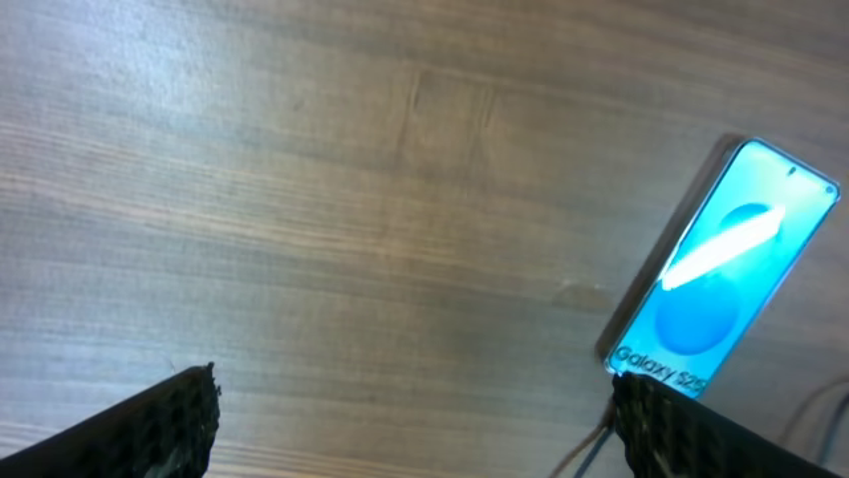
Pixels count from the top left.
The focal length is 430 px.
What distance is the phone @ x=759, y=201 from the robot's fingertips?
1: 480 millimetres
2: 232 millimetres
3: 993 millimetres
2
